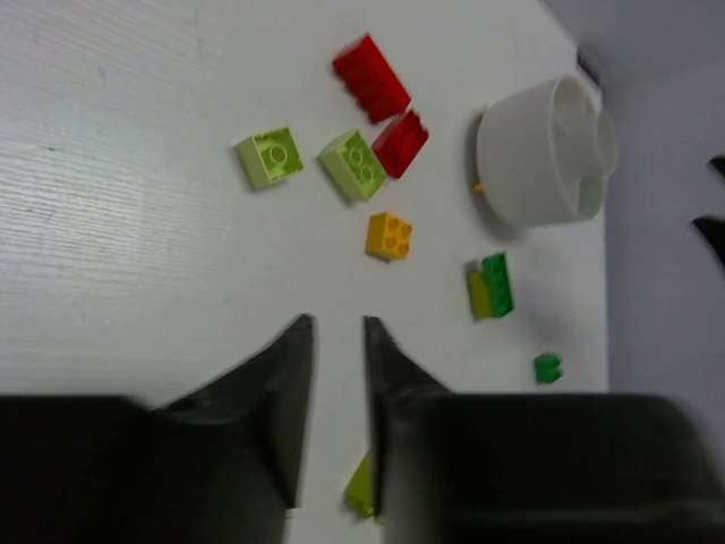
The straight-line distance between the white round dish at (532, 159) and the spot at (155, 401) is 42.5 centimeters.
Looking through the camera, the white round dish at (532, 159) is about 42.3 centimeters away.
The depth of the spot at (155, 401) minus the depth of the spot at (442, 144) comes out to -37.6 centimeters.
